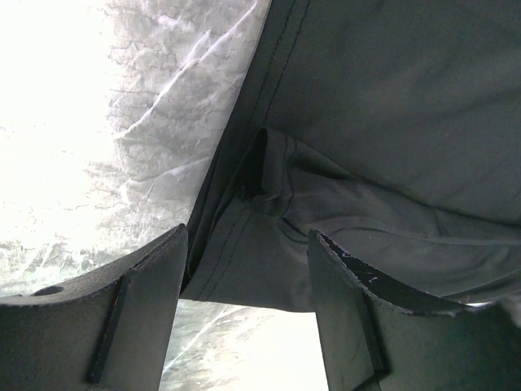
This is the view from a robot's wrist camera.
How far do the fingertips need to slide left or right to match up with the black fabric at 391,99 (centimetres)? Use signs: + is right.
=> +7.5
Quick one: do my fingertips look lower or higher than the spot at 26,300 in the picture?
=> Higher
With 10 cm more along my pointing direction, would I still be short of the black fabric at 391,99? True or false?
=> False
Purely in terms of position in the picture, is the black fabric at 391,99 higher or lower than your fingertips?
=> Higher
